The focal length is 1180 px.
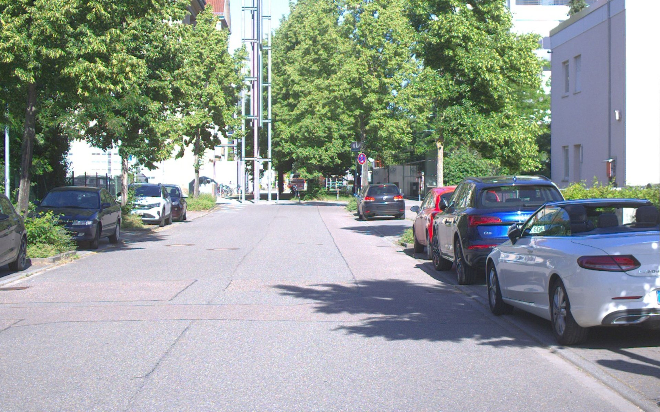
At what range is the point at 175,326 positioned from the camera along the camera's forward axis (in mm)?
12884

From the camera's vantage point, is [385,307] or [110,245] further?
[110,245]

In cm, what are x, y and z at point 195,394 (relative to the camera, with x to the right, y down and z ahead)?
(-97, 140, 859)

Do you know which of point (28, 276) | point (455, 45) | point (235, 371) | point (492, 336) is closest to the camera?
point (235, 371)

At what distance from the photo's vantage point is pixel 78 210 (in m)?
27.8

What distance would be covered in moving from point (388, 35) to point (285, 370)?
51.4m

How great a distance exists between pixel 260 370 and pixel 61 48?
534 inches

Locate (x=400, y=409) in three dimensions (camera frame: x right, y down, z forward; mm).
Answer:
(514, 1451, 8294)

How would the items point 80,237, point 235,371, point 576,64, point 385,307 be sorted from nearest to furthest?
point 235,371
point 385,307
point 80,237
point 576,64

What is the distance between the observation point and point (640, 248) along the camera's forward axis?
10675mm

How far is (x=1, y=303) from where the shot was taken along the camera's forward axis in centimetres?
1580

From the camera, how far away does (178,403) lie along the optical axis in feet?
27.5

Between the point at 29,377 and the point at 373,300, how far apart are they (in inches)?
284

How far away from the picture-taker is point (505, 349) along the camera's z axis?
1135 cm

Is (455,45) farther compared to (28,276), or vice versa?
(455,45)

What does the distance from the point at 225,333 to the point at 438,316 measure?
319 centimetres

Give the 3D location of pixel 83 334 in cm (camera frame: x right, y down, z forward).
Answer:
(-257, 138, 1235)

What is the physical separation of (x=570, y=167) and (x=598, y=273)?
41686 mm

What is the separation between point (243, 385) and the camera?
30.1ft

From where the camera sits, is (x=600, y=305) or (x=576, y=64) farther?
(x=576, y=64)

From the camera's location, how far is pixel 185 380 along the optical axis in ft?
30.6

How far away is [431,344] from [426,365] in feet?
4.82

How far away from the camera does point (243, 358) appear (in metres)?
10.5
